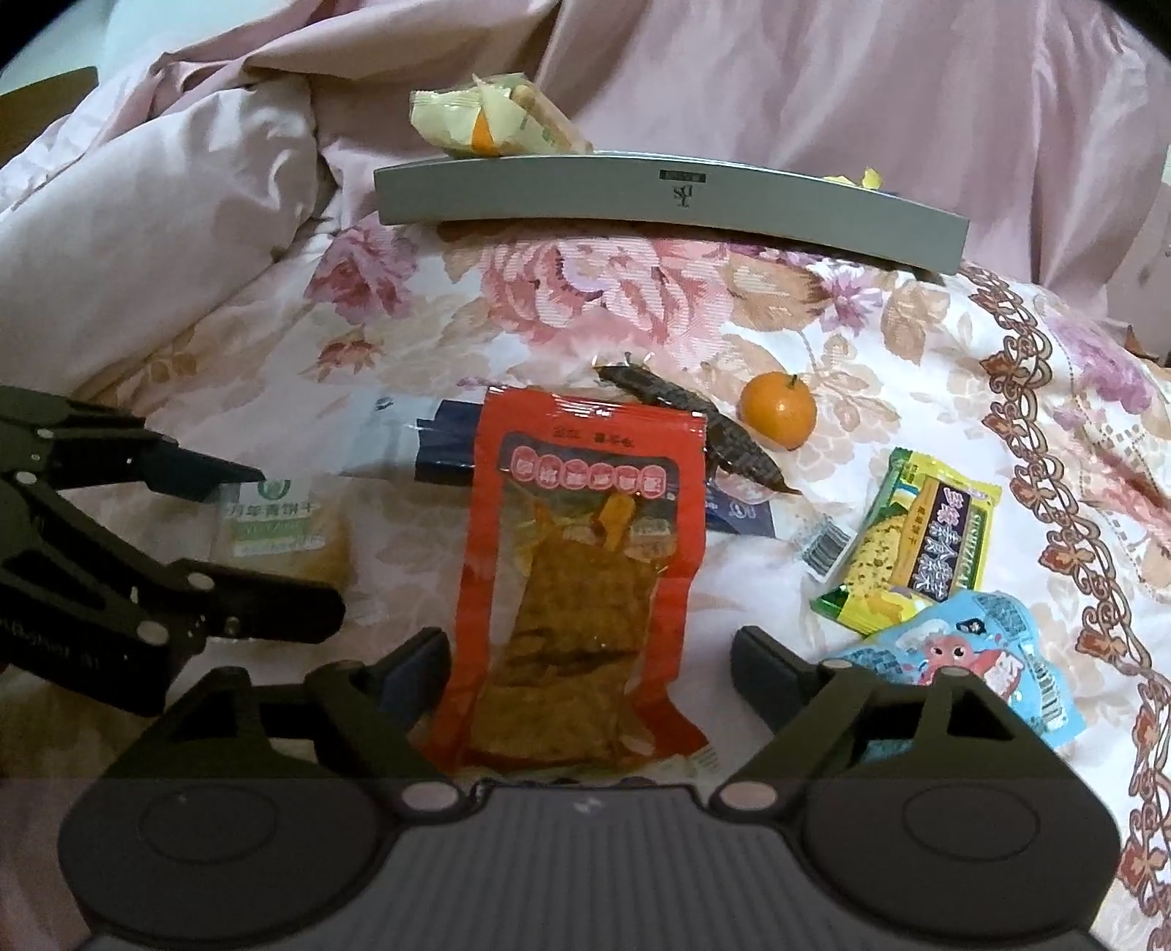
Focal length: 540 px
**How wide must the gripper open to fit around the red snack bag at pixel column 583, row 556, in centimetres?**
It's about 6.2 centimetres across.

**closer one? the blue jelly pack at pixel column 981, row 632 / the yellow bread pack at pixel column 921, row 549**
Closer: the blue jelly pack

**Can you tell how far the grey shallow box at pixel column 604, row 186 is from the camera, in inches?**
The depth is 9.8 inches.

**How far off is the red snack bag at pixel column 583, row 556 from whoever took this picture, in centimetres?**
The red snack bag at pixel column 583, row 556 sits about 14.4 centimetres away.

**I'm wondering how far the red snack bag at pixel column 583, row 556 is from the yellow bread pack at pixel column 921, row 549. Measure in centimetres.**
They're about 12.6 centimetres apart.

